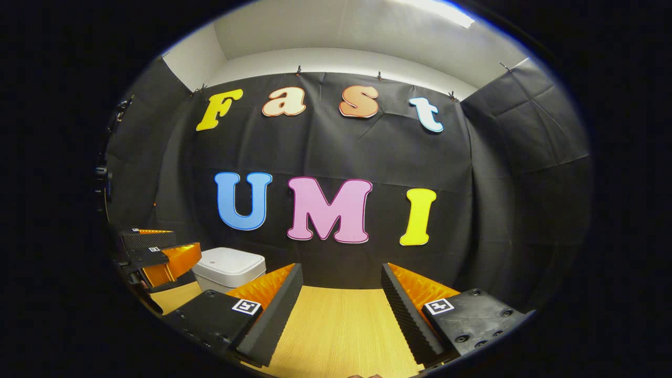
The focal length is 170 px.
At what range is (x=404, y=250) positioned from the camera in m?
0.718

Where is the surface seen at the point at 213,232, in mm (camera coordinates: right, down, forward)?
(-684, 241, 705)

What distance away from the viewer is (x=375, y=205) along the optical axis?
28.02 inches

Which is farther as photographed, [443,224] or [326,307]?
[443,224]

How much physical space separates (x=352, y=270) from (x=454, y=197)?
67.9 cm

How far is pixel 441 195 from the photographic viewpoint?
71.5 cm

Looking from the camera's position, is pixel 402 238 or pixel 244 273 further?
pixel 402 238

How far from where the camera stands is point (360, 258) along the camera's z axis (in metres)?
0.724

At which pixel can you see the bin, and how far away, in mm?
(228, 268), 337 mm

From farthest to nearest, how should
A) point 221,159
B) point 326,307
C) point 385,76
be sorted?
point 385,76 > point 221,159 > point 326,307

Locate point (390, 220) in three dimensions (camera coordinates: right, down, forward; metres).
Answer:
(0.238, 0.135, 0.714)

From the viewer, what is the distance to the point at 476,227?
67.5 centimetres

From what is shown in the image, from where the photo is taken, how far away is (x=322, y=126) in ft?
2.336

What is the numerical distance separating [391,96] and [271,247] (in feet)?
3.590

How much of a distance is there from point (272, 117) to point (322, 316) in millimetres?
1057

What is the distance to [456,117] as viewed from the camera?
28.75 inches

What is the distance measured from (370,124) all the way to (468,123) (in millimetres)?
695

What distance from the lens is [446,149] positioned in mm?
722
